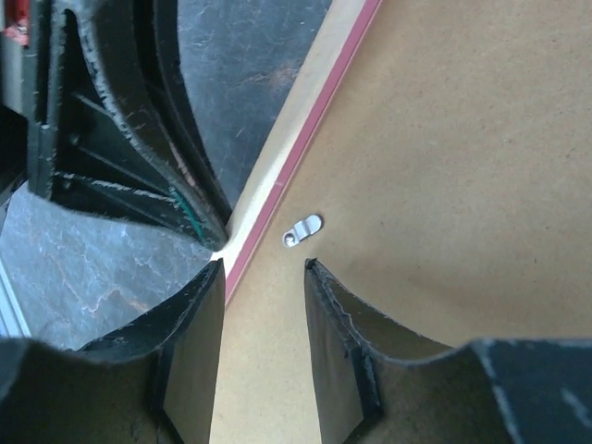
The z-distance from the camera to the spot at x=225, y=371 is 20.7 cm.
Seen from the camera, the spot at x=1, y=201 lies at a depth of 14.2 cm.
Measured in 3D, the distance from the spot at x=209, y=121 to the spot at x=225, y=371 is 14.0 cm.
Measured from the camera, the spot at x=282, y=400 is 18.5 cm away.
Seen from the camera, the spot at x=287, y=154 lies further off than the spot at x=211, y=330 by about 6.7 cm.
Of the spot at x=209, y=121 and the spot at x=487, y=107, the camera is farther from the spot at x=209, y=121.
